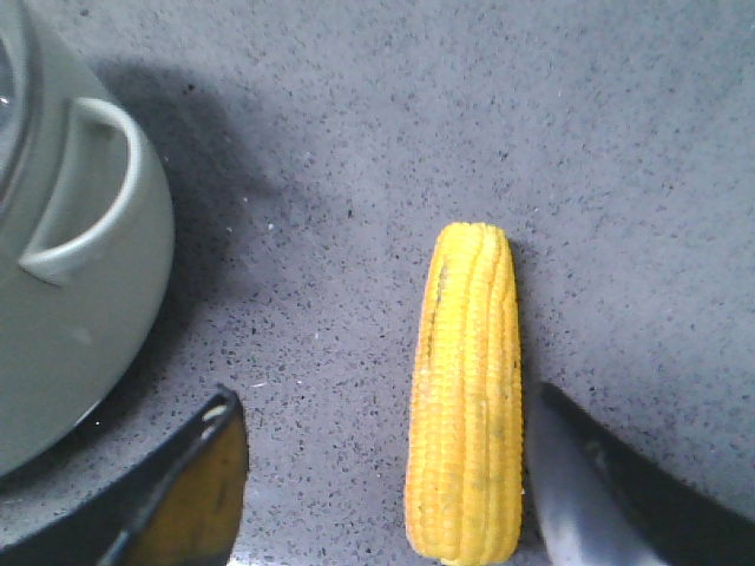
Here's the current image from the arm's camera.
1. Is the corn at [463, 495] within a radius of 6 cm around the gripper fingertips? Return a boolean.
false
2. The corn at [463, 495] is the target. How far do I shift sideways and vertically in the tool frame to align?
right 3.3 cm / down 9.6 cm
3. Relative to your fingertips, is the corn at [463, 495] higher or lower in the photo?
lower
